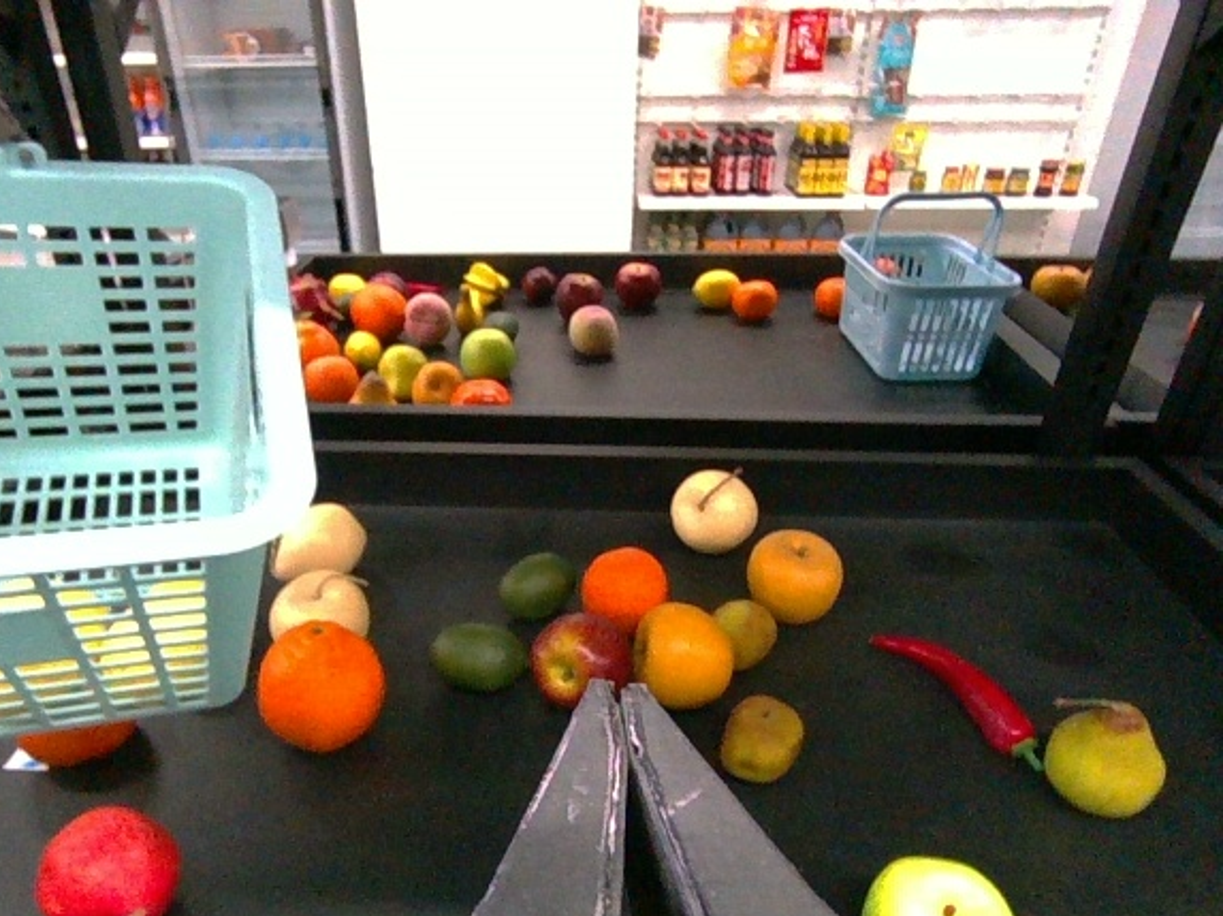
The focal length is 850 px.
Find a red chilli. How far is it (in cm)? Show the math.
Pixel: (989, 703)
Endpoints: (904, 637), (1034, 748)
Apparent span = sqrt((1034 - 904)**2 + (748 - 637)**2) = 171 px
True span ~ 13.9 cm
Distance from the camera = focal length * true span / apparent span = 850 * 13.9 / 171 = 69.1 cm
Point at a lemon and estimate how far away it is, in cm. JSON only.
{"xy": [713, 289], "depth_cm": 164.7}
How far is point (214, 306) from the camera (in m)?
0.528
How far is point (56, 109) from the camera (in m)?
0.806
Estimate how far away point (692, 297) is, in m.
1.694
